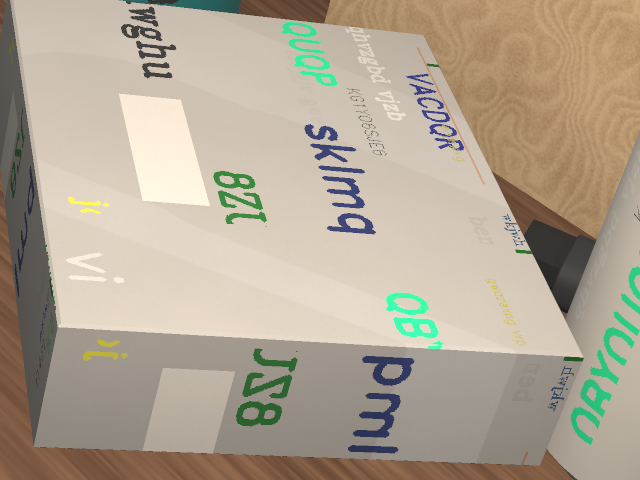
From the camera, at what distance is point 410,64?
59.2 centimetres

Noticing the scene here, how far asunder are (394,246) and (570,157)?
0.409ft

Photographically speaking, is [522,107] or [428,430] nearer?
[428,430]

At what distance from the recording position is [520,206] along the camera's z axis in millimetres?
616

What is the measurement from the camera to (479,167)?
1.798ft

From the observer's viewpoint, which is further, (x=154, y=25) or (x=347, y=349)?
(x=154, y=25)

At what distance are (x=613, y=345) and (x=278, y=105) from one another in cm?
13.7

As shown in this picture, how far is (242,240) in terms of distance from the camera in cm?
48.6

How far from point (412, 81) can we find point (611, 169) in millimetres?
73

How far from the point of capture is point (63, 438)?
0.460 metres

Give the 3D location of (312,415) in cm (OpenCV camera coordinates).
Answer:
(-0.2, 4.6, 47.3)

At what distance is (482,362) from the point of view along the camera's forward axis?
18.66 inches

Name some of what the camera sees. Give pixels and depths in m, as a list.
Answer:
- box (264, 244): 0.487 m

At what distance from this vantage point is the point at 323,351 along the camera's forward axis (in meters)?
0.460

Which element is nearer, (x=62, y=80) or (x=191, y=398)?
(x=191, y=398)

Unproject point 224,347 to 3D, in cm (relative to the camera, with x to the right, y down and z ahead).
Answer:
(-2.4, 2.7, 45.3)

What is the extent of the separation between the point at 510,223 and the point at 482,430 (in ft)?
0.224

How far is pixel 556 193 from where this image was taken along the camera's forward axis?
2.010ft
